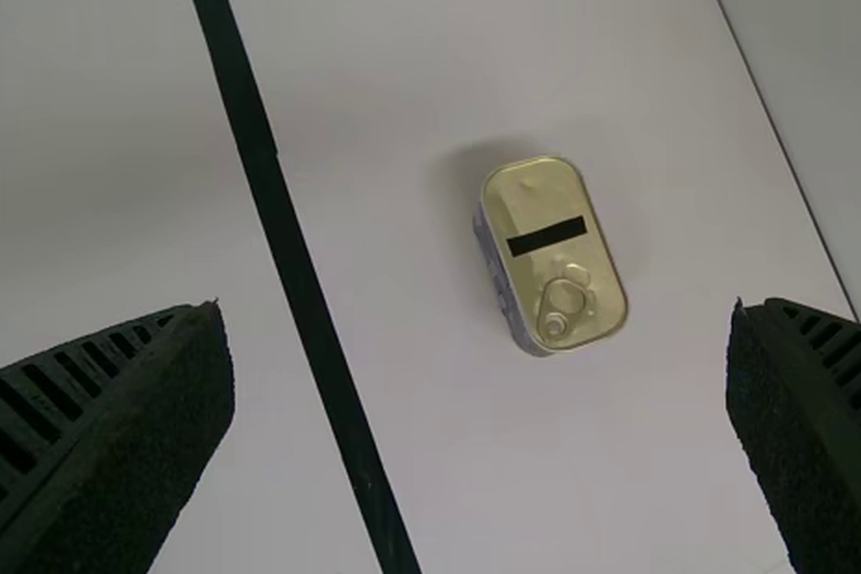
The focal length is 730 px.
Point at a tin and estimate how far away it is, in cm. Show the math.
Position in the image: (554, 274)
Opposite edges: (513, 164), (579, 345)
Apparent span = √((579 - 513)² + (345 - 164)²) = 193 px
Real span ≈ 9.9 cm
Distance = focal length · real span / apparent span = 730 · 9.9 / 193 = 37.4 cm
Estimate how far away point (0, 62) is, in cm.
37.4
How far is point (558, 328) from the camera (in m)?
0.364
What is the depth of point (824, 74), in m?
0.432
